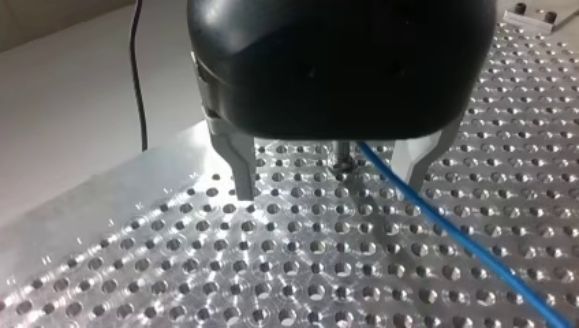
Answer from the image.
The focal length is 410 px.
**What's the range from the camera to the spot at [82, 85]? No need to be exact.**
172 centimetres.

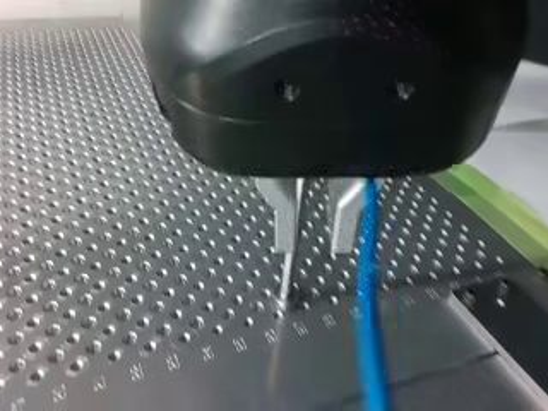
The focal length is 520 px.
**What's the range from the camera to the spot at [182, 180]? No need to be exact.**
44 centimetres.

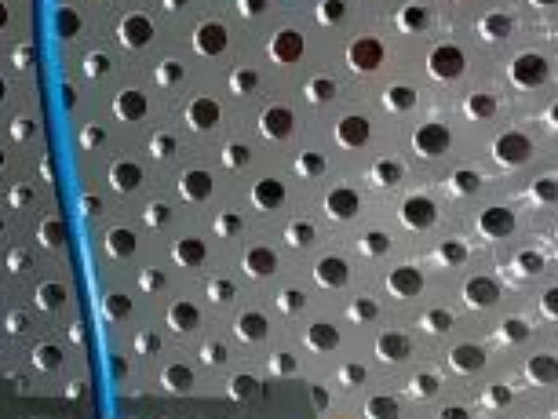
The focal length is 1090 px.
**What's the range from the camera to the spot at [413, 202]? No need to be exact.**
31 centimetres.

